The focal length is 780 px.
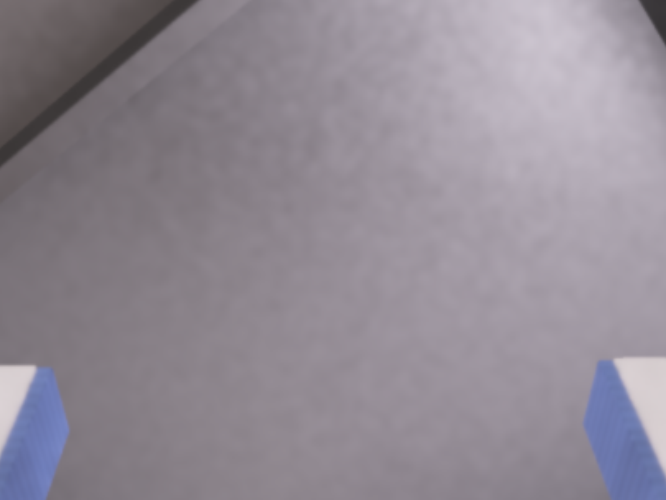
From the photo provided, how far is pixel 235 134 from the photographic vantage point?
0.176 meters

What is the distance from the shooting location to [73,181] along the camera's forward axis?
0.185 meters

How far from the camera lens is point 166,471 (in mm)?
237

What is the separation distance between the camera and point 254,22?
162 mm

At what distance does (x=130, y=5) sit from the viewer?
165 mm

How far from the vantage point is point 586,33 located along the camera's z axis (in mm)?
160

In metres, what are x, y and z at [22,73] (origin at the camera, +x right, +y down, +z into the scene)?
(-0.070, -0.040, 0.174)

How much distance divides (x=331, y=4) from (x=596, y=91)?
2.34 inches

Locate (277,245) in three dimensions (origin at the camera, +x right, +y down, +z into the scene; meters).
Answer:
(-0.014, -0.001, 0.192)

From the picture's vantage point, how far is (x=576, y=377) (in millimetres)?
209

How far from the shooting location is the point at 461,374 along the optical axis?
0.691 feet
